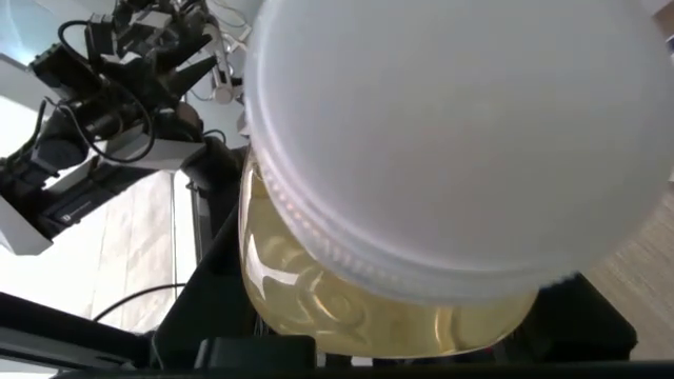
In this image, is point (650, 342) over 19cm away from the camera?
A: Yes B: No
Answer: A: Yes
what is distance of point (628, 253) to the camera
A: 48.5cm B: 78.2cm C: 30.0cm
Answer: C: 30.0cm
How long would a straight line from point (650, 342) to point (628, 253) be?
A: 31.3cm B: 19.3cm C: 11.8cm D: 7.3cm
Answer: D: 7.3cm
